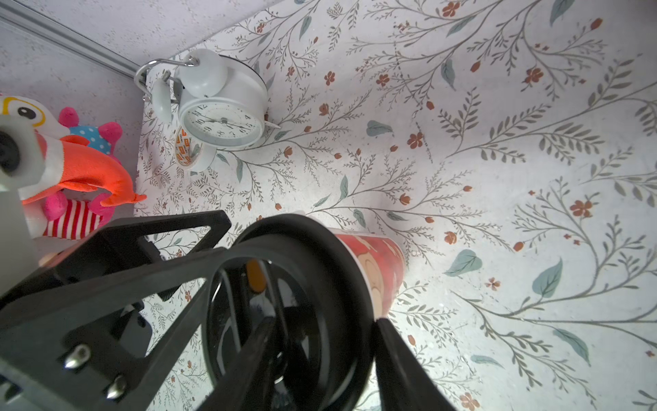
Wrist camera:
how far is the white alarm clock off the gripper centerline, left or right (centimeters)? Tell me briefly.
11.9 cm to the left.

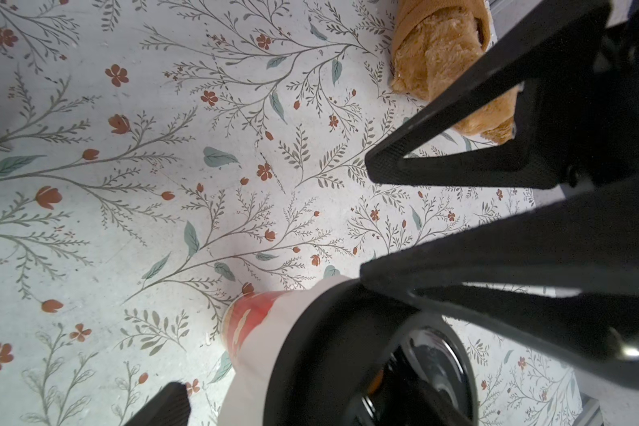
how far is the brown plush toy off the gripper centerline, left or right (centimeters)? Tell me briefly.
14.5 cm to the right.

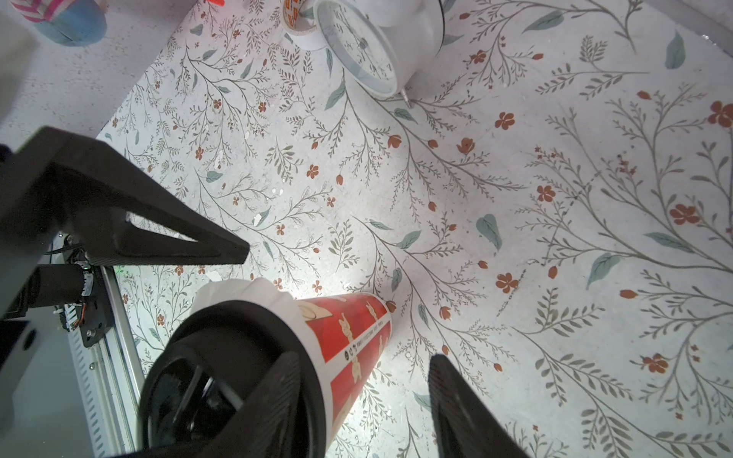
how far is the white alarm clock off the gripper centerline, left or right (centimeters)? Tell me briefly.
1.3 cm to the right.

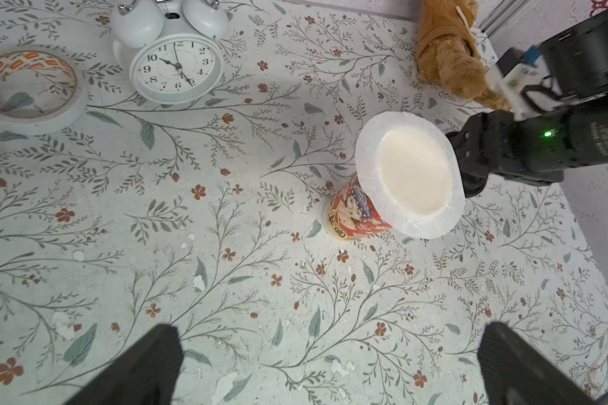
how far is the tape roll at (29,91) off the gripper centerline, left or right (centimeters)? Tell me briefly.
33.7 cm to the left.

